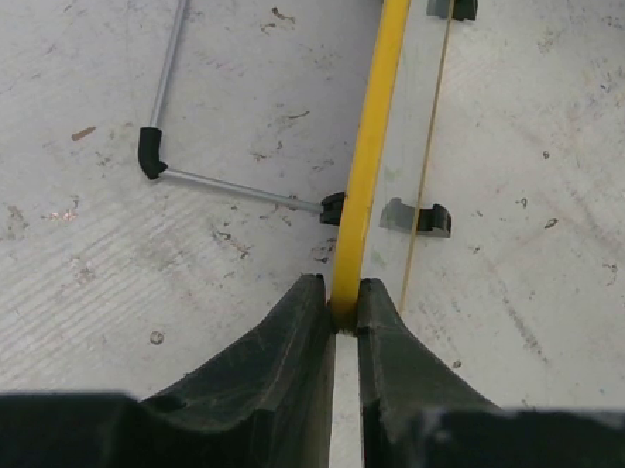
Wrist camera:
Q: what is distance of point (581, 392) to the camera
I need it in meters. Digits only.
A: 0.369
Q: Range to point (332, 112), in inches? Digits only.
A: 13.7
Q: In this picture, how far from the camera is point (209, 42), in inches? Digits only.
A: 13.3
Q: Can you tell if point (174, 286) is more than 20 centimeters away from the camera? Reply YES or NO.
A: YES
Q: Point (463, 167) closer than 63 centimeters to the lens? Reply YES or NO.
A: YES
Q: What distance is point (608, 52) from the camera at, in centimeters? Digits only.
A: 40.5
